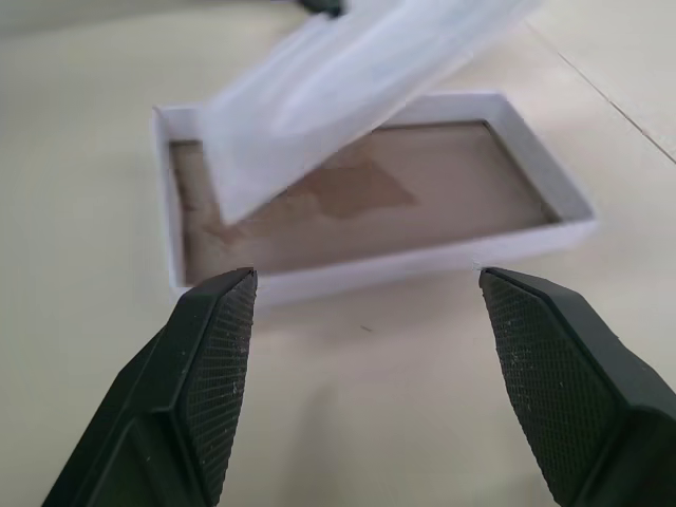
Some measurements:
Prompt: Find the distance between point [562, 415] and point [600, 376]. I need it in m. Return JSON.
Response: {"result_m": 0.011}

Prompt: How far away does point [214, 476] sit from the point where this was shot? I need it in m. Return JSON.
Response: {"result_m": 0.068}

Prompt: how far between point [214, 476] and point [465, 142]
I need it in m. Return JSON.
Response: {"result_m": 0.239}

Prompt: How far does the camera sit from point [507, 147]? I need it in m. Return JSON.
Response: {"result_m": 0.259}

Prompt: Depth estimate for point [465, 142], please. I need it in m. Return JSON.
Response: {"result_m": 0.257}

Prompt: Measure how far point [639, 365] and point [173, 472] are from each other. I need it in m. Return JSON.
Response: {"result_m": 0.071}

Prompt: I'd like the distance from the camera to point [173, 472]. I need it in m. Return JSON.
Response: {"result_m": 0.061}

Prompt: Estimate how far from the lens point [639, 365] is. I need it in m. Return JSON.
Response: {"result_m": 0.061}

